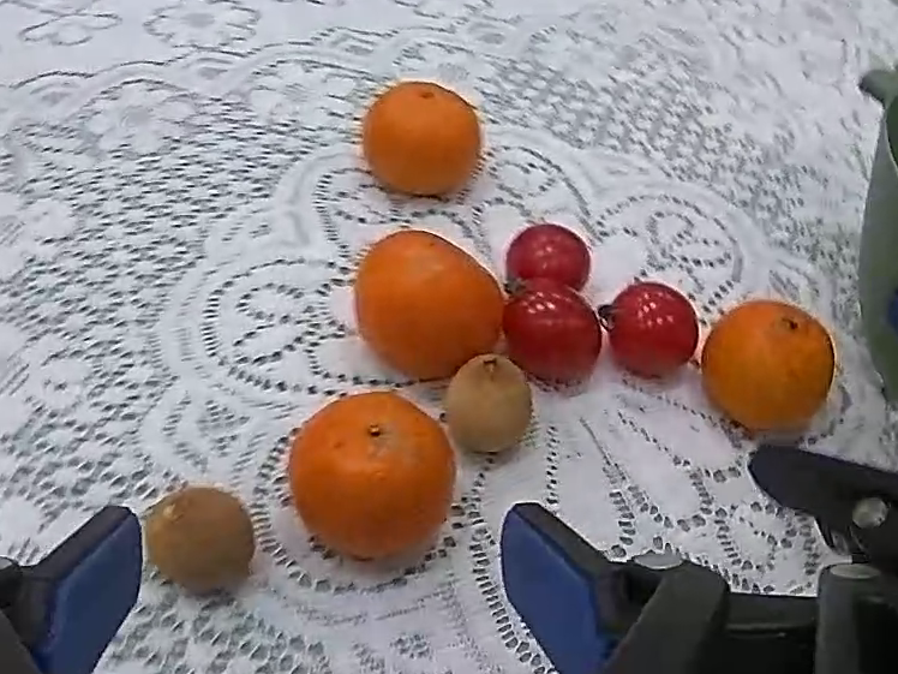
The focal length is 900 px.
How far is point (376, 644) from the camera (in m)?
0.22
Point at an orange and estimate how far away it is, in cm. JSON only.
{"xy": [371, 470], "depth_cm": 21.6}
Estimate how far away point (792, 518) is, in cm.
24.3
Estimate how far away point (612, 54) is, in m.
0.44
